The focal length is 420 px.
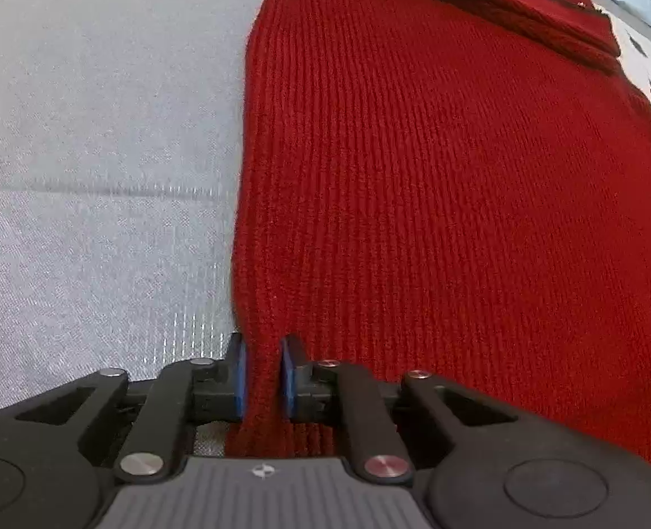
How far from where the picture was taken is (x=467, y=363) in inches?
7.34

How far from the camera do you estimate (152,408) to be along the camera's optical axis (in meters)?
0.076

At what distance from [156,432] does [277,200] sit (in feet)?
0.461

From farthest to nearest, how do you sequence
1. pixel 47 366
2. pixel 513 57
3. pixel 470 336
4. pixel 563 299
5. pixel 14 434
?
pixel 513 57
pixel 563 299
pixel 470 336
pixel 47 366
pixel 14 434

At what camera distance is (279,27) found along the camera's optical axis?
0.255 meters

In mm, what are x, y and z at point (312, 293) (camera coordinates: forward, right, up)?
(180, -6, -13)

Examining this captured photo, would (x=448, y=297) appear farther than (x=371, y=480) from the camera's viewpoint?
Yes

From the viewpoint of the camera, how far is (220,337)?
17.9cm

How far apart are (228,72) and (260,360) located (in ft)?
0.599

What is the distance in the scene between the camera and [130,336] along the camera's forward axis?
16.8 centimetres

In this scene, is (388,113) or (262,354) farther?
(388,113)

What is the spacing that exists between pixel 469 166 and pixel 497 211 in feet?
0.107

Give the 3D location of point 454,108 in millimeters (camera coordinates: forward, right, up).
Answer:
(262, 91, 104)

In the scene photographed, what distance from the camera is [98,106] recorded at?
204mm

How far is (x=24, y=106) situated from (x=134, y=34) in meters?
0.093

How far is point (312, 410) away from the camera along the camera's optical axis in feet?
0.345

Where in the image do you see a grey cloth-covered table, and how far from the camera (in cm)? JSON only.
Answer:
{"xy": [27, 204], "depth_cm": 17.2}

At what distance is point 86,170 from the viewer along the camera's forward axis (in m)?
0.189

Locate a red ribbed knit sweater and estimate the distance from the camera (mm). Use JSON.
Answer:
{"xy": [446, 160], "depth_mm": 234}
